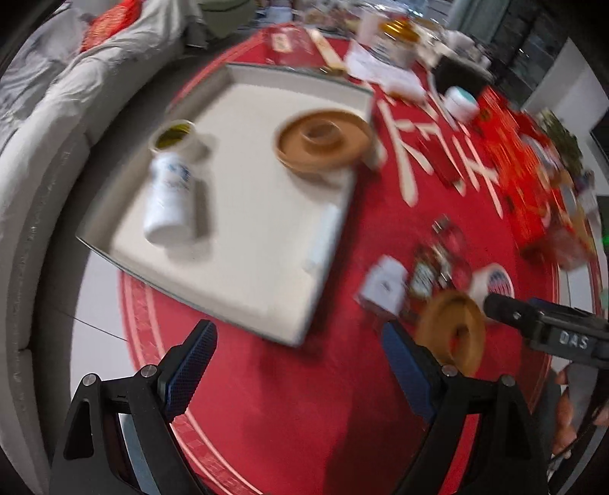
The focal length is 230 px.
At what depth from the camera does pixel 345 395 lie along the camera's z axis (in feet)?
0.492

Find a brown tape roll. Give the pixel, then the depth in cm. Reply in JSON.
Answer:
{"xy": [322, 140], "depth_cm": 17.0}

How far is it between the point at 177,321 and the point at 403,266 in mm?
179

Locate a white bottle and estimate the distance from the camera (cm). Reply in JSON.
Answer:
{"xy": [167, 198], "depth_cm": 14.3}

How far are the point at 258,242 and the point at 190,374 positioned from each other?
0.381ft

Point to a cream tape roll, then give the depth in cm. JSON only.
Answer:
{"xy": [176, 138], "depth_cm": 19.4}

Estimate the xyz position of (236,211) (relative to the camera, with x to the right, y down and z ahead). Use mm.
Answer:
(-51, -40, 184)

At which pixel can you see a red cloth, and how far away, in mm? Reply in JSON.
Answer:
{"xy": [297, 419], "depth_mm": 142}

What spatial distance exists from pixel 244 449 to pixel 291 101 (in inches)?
14.16

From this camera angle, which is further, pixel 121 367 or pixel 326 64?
pixel 121 367

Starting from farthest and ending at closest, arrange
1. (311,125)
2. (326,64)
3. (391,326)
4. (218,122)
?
(326,64), (218,122), (311,125), (391,326)

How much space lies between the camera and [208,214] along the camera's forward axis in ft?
0.596

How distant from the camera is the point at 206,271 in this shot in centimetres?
16.8

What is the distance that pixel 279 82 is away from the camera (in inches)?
9.49

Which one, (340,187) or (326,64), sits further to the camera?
(326,64)

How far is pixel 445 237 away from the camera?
19.9 centimetres

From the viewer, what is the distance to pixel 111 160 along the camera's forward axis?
686 millimetres

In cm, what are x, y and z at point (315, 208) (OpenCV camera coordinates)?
(1.4, -4.3, 19.1)

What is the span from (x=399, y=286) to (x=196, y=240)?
0.530ft

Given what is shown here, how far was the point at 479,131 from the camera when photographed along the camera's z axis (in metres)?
0.277

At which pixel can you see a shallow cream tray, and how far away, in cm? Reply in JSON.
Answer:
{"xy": [266, 243], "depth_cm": 17.8}

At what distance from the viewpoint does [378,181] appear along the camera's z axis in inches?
8.36

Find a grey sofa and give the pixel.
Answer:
(34,126)
